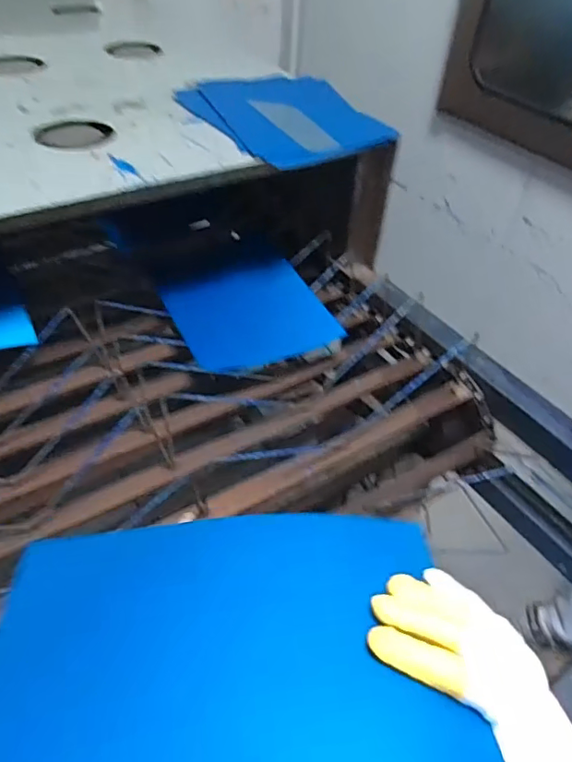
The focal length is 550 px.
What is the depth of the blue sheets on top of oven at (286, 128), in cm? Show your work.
Edges: (175, 93), (396, 140)
Real span ≈ 34.9 cm
Apparent span = sqrt((396 - 175)^2 + (140 - 93)^2) = 226 px
Distance from the camera = focal length * real span / apparent span = 550 * 34.9 / 226 = 84.9 cm
